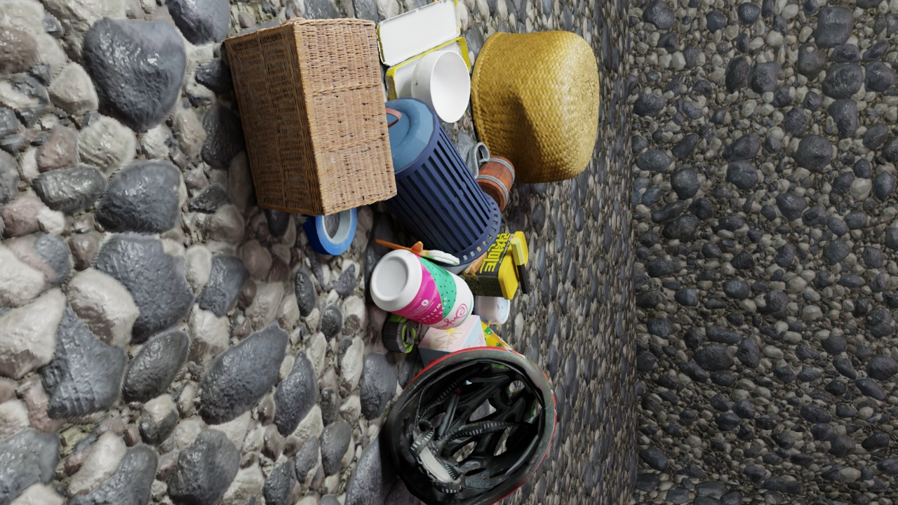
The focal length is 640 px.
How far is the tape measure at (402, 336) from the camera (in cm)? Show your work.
Edge pixels: (382, 326), (420, 340)
Real span parallel to the image plane: about 6.0 cm
Apparent span = sqrt((420 - 382)^2 + (340 - 326)^2) = 40 px
Distance = focal length * real span / apparent span = 640 * 6.0 / 40 = 96.0 cm
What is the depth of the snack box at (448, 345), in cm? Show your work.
Edge pixels: (418, 352), (483, 326)
Real span parallel to the image plane: about 11.8 cm
Apparent span = sqrt((483 - 418)^2 + (352 - 326)^2) = 70 px
Distance = focal length * real span / apparent span = 640 * 11.8 / 70 = 107.9 cm
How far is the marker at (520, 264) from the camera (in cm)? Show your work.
Edge pixels: (516, 231), (527, 293)
Real span parallel to the image plane: about 11.4 cm
Apparent span = sqrt((527 - 516)^2 + (293 - 231)^2) = 63 px
Distance = focal length * real span / apparent span = 640 * 11.4 / 63 = 115.8 cm
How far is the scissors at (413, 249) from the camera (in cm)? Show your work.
Edge pixels: (375, 239), (459, 264)
Real span parallel to the image plane: about 12.6 cm
Apparent span = sqrt((459 - 375)^2 + (264 - 239)^2) = 88 px
Distance = focal length * real span / apparent span = 640 * 12.6 / 88 = 91.6 cm
